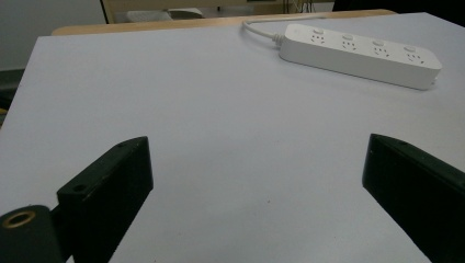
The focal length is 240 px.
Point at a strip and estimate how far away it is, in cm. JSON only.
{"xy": [358, 53], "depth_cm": 30.5}
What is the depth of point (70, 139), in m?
0.205
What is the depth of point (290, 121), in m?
0.244
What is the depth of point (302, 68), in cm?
32.8
